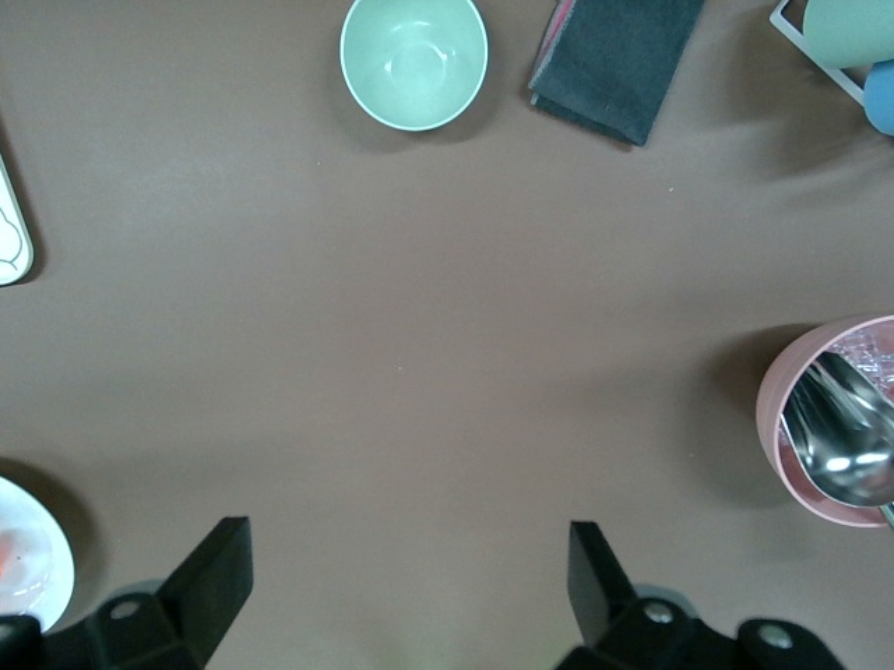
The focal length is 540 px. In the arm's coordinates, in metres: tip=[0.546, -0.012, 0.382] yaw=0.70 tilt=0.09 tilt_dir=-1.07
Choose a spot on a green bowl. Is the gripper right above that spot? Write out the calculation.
Green bowl: pixel (414, 55)
Spot straight below the gripper: (442, 320)
Gap right in the image: about -0.019 m
Gap up in the image: about 0.242 m
Image right, in the arm's axes = (cos(yaw), sin(yaw)) = (cos(0.70), sin(0.70)) = (0.765, 0.644)
Image up, in the arm's axes = (-sin(yaw), cos(yaw)) = (-0.644, 0.765)
Move = gap right * image right + gap up * image up = -0.019 * (0.765, 0.644) + 0.242 * (-0.644, 0.765) = (-0.170, 0.173) m
New position = tip + move = (0.546, -0.012) + (-0.170, 0.173) = (0.376, 0.161) m
Length of the move = sqrt((-0.170)^2 + 0.173^2) = 0.243 m
Lined up (within 0.02 m)? 0.243 >= 0.02, so no
